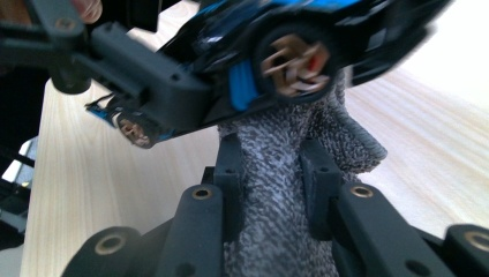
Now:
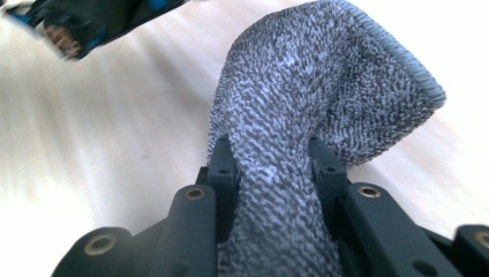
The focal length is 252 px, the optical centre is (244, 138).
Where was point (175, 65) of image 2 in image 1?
hidden
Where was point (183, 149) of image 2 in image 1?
hidden
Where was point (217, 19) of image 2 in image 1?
hidden
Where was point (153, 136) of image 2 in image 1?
hidden
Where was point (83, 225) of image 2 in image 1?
out of view
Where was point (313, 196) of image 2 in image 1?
moved
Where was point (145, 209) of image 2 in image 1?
out of view
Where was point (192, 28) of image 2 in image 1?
hidden
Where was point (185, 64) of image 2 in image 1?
hidden
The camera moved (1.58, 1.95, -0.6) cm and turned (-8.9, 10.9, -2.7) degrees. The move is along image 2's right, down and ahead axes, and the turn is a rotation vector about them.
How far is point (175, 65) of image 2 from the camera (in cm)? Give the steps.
In image 1: hidden, so can't triangulate
Depth ≈ 21.0 cm
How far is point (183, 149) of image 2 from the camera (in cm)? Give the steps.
In image 1: hidden, so can't triangulate
Depth ≈ 17.0 cm
